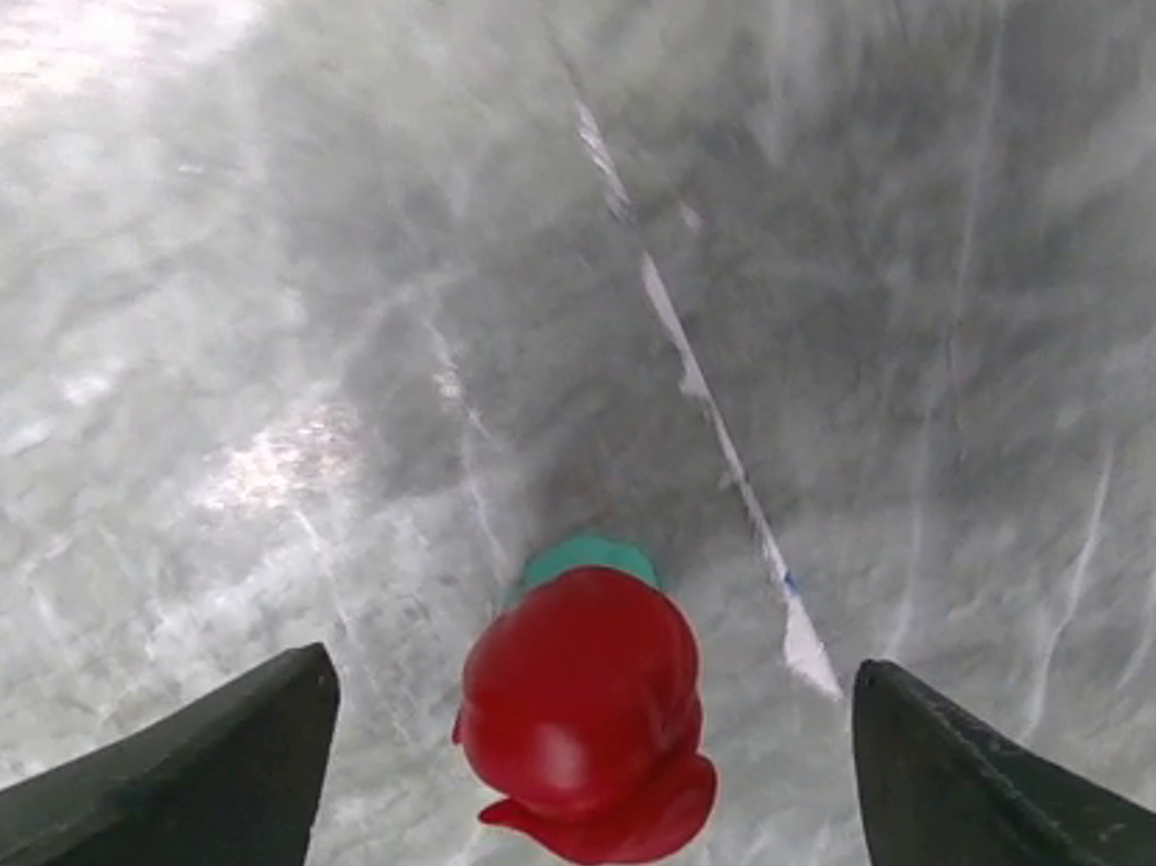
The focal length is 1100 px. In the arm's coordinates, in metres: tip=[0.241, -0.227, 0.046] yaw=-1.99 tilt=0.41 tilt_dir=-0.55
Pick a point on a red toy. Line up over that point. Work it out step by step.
Red toy: at (576, 722)
Where the gripper would land: (589, 678)
Offset right in the image ≈ -0.001 m
Offset up in the image ≈ 0.001 m
Image right, in the arm's axes = (cos(yaw), sin(yaw)) = (cos(-1.99), sin(-1.99)) = (-0.407, -0.913)
Image up, in the arm's axes = (-sin(yaw), cos(yaw)) = (0.913, -0.407)
Move = offset right × image right + offset up × image up = -0.001 × (-0.407, -0.913) + 0.001 × (0.913, -0.407) = (0.001, 0.001) m
Target = tip + move = (0.241, -0.227) + (0.001, 0.001) = (0.242, -0.226) m
Distance to move = √(0.001² + 0.001²) = 0.001 m
Lined up already (within 0.02 m)? 0.001 < 0.02, so yes
